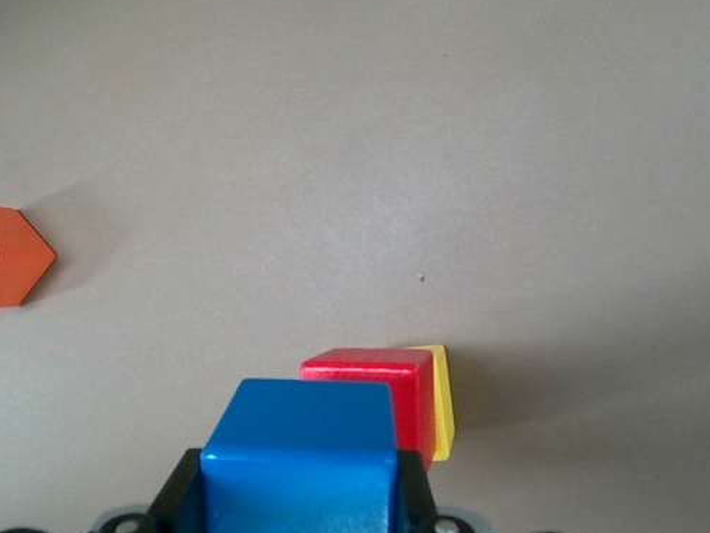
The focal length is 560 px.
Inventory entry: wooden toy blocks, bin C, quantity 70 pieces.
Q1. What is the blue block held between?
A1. The black gripper's fingers

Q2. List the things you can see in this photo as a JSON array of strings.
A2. ["blue block", "red block", "yellow block", "orange block", "black gripper", "grey surface"]

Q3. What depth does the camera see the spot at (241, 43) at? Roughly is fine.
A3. 34 centimetres.

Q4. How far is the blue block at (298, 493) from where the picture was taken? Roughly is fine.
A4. 14 centimetres.

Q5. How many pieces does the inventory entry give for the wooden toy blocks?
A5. The entry lists 70 pieces.

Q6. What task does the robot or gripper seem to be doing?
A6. Picking up or placing coloured blocks

